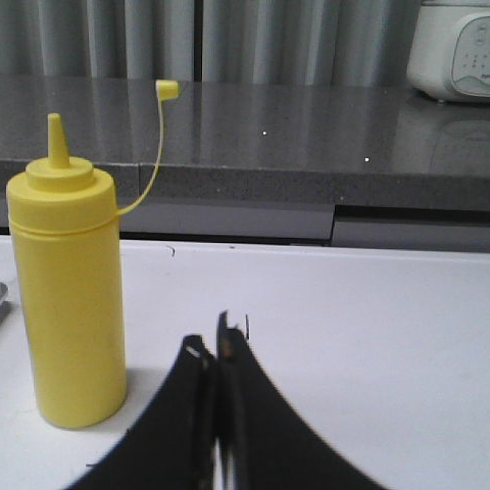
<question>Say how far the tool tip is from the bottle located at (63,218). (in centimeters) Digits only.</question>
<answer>18.5</answer>
